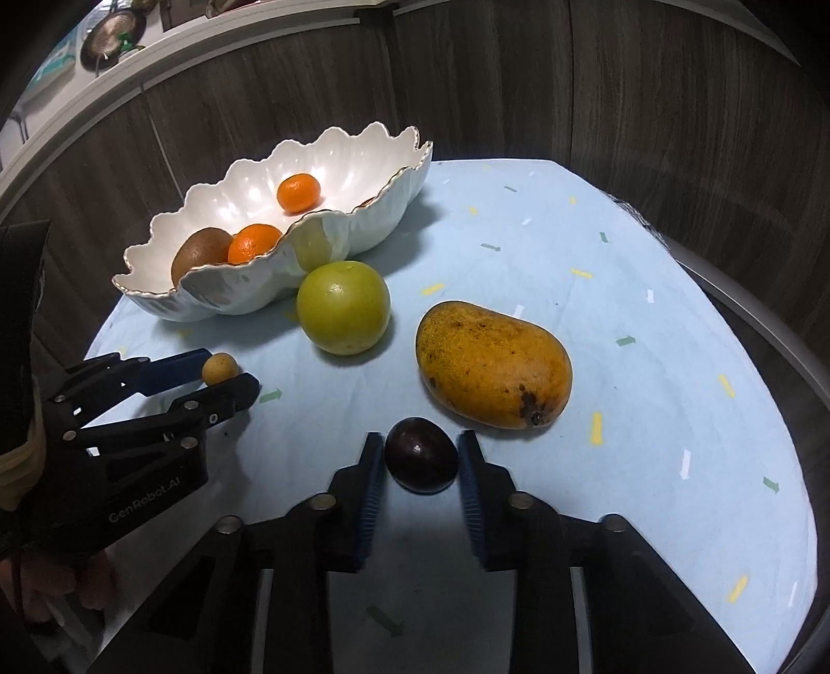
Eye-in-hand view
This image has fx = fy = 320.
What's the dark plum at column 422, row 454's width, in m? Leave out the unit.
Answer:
0.030
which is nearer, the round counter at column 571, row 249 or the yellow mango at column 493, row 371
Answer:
yellow mango
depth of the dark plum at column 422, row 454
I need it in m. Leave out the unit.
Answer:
0.106
